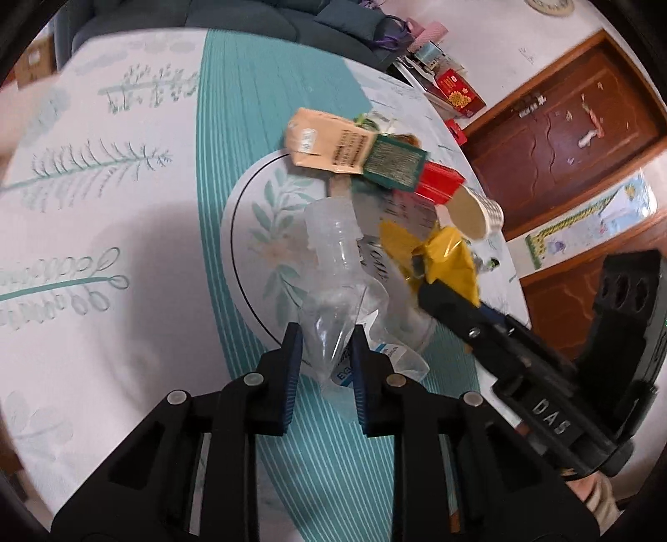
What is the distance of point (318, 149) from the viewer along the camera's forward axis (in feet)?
0.620

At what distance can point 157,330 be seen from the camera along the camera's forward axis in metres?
0.118

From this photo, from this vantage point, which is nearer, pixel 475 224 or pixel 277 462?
pixel 277 462

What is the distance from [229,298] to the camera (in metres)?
0.144

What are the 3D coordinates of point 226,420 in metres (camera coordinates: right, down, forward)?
(-0.028, 0.043, 0.058)

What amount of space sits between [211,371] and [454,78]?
8.353 ft

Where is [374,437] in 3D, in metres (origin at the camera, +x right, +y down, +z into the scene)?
(0.033, 0.124, 0.152)

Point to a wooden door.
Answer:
(563, 125)

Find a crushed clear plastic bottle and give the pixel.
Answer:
(338, 284)

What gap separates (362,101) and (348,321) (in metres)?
0.313

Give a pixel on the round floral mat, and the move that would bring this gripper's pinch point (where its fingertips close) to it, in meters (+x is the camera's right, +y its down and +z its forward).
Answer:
(254, 217), offset (-0.049, -0.067, 0.036)

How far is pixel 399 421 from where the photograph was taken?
0.203 ft

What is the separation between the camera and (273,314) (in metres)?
0.152

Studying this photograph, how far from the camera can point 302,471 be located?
123 mm

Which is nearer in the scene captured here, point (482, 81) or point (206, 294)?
point (206, 294)

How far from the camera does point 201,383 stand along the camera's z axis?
0.392 ft

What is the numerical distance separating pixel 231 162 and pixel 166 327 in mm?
126

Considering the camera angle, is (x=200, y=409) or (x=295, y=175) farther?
(x=295, y=175)

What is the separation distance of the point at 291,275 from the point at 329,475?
140 mm

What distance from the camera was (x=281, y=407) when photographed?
7.0 centimetres
